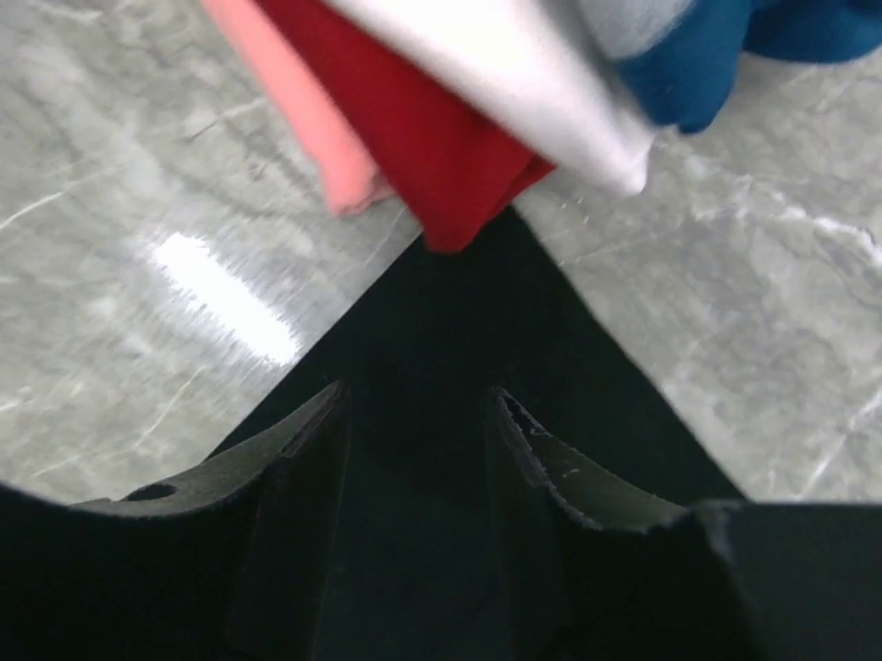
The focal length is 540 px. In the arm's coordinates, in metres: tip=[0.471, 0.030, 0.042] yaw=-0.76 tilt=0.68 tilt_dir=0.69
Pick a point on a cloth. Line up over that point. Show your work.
Cloth: at (675, 48)
Going straight down, the gripper lands at: (413, 372)
Error right in the image ≈ 0.038 m
Error up in the image ≈ 0.076 m
Image right, in the arm's axes = (cos(yaw), sin(yaw)) = (cos(-0.76), sin(-0.76)) = (0.725, -0.689)
Image up, in the arm's axes = (-sin(yaw), cos(yaw)) = (0.689, 0.725)
Move = error right × image right + error up × image up = 0.038 × (0.725, -0.689) + 0.076 × (0.689, 0.725) = (0.080, 0.029) m
New position = tip + move = (0.471, 0.030) + (0.080, 0.029) = (0.551, 0.059) m
Length of the move = √(0.080² + 0.029²) = 0.085 m
Lined up before moving (within 0.02 m)? 0.085 ≥ 0.02, so no
